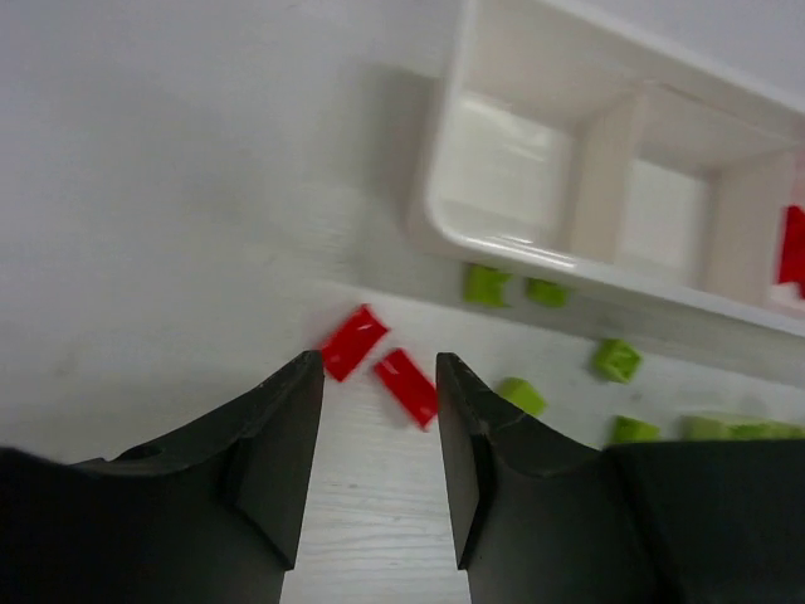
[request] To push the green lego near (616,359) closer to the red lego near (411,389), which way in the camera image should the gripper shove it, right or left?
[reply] Left
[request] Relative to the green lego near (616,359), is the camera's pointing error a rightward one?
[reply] No
